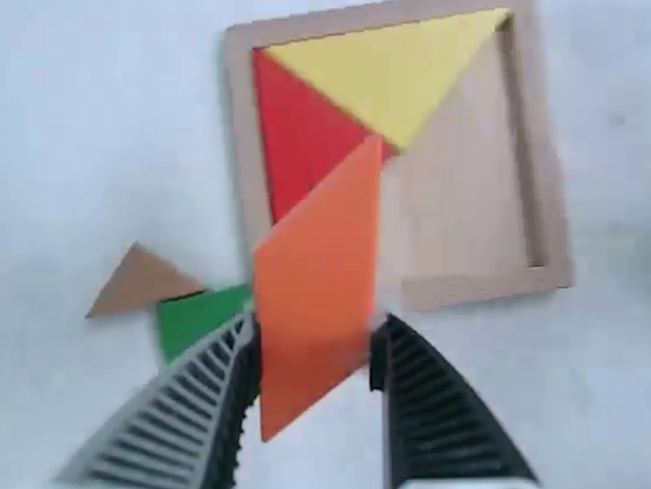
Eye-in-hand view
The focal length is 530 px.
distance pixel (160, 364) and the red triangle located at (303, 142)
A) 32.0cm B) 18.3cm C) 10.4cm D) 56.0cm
C
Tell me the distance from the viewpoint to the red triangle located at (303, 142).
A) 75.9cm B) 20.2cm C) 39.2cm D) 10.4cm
B
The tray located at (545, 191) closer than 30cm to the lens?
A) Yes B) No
A
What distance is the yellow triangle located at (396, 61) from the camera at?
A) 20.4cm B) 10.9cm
A
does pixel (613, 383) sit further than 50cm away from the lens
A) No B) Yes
A
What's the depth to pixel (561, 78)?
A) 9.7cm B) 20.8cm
B
